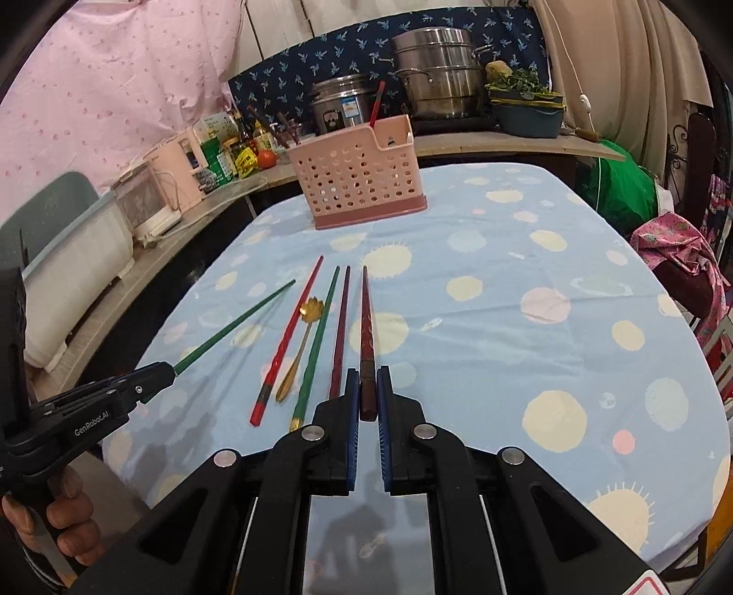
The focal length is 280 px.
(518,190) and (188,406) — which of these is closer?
(188,406)

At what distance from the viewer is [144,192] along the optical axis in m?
0.629

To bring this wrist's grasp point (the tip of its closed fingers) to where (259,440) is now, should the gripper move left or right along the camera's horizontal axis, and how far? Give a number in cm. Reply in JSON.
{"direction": "left", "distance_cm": 8.6}

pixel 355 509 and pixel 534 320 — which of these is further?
pixel 534 320

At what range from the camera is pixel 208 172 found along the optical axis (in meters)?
0.783

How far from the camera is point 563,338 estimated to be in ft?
0.611

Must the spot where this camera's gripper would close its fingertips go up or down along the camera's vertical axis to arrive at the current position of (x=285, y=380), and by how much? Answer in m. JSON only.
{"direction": "down", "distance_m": 0.026}

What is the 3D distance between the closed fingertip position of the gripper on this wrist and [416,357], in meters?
0.097

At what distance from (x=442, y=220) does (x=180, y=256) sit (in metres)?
0.650

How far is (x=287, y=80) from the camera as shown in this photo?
3.107 ft

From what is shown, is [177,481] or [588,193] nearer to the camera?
[177,481]

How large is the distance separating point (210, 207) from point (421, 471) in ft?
2.436

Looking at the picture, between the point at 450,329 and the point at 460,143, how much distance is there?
0.603 metres

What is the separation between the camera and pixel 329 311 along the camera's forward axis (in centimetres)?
28.8

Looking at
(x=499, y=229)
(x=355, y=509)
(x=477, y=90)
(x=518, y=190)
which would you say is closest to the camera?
(x=355, y=509)

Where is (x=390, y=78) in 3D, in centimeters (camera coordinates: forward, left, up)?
(90.2, -9.1, 96.2)

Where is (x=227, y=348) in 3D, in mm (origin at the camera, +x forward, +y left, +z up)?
(287, 158, -46)

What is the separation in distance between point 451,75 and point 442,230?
65.0 centimetres

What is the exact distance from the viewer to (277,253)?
0.427 metres

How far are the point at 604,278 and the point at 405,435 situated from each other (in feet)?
0.913

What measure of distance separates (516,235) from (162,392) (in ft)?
1.509

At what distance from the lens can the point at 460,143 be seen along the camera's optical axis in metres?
0.607

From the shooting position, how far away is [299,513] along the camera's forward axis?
1.81 inches

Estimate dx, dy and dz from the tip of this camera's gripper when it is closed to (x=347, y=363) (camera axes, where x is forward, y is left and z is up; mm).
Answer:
(103, 18, -9)

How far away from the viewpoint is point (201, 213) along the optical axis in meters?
0.591

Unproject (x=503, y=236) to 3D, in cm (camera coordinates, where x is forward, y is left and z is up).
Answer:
(30.4, -16.0, 8.4)

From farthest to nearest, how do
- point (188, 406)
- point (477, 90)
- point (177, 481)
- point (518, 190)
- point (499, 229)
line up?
point (477, 90) > point (518, 190) > point (499, 229) > point (188, 406) > point (177, 481)
